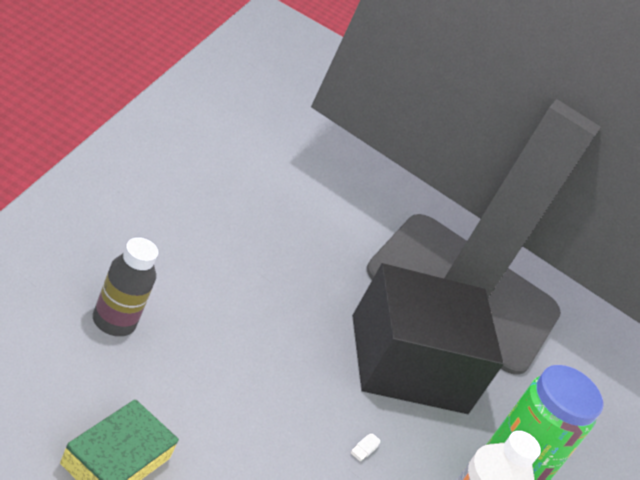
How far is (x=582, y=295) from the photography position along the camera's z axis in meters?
1.529

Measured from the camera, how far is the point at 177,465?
3.567 feet

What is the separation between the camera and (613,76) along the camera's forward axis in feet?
4.048

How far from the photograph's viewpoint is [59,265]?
1.217m

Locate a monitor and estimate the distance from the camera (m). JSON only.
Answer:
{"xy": [505, 143], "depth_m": 1.323}

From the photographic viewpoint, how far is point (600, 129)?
1.265m

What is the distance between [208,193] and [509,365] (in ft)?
1.299

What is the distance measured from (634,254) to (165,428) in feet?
1.825

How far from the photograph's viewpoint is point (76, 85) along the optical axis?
270.2 centimetres

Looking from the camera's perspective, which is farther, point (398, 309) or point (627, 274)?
point (627, 274)

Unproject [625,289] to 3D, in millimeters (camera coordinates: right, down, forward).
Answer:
(339, 55, 1334)

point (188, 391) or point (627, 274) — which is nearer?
point (188, 391)

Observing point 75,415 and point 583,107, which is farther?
point 583,107

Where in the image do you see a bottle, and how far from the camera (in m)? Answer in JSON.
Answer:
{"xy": [126, 289], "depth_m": 1.135}

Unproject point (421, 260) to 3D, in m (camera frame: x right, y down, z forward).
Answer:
(0.121, 0.024, 1.437)

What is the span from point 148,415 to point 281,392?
6.69 inches

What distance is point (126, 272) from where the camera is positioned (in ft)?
3.707

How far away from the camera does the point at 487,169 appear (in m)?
1.347

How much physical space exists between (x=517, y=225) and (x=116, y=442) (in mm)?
524
